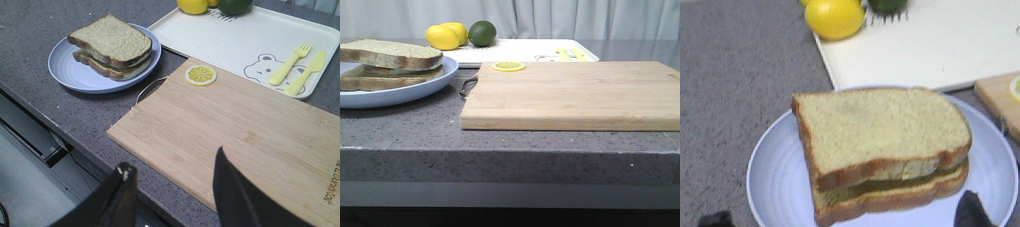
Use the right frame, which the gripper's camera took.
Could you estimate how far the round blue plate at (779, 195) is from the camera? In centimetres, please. 37.5
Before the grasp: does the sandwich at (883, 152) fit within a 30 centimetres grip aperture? Yes
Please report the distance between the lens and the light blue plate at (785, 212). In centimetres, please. 36.2
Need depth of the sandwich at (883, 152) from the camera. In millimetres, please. 333
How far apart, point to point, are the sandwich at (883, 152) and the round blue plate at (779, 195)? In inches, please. 4.1
